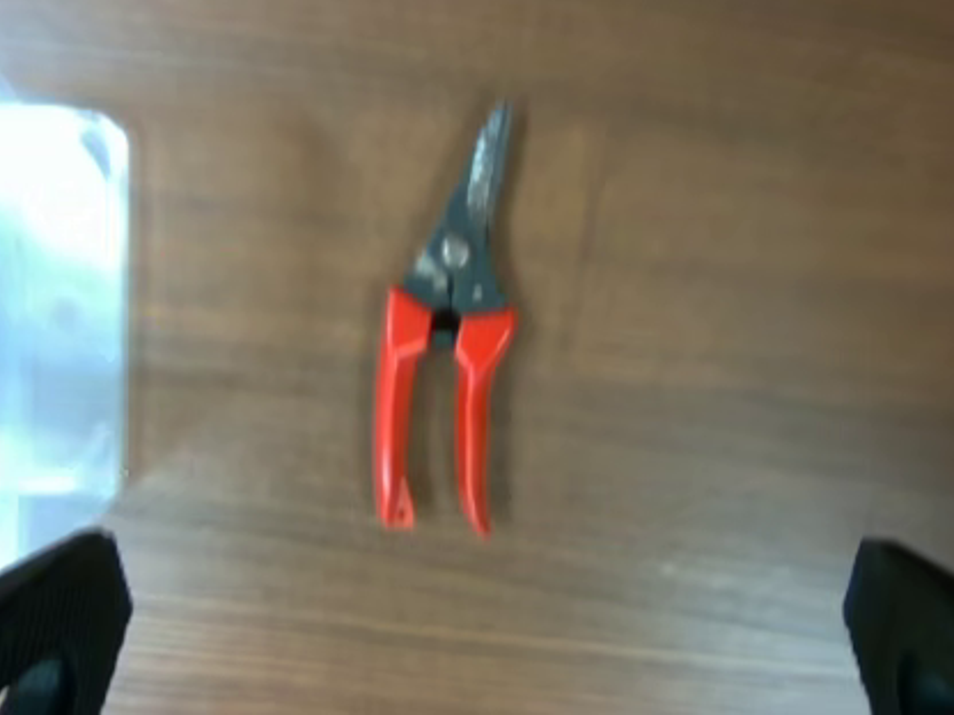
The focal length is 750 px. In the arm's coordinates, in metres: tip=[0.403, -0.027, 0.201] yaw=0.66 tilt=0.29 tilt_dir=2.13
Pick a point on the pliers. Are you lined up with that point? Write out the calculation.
Pliers: pixel (446, 310)
Spot straight below the gripper: (475, 320)
Offset right in the picture ≈ -0.011 m
Offset up in the picture ≈ 0.004 m
Picture right, in the arm's axes = (cos(yaw), sin(yaw)) = (cos(0.66), sin(0.66)) = (0.790, 0.613)
Picture up, in the arm's axes = (-sin(yaw), cos(yaw)) = (-0.613, 0.790)
Move = offset right × picture right + offset up × picture up = -0.011 × (0.790, 0.613) + 0.004 × (-0.613, 0.790) = (-0.011, -0.004) m
Target = tip + move = (0.403, -0.027) + (-0.011, -0.004) = (0.392, -0.031) m
Distance to move = √((-0.011)² + (-0.004)²) = 0.012 m
Lined up (within 0.02 m)? 0.012 < 0.02, so yes
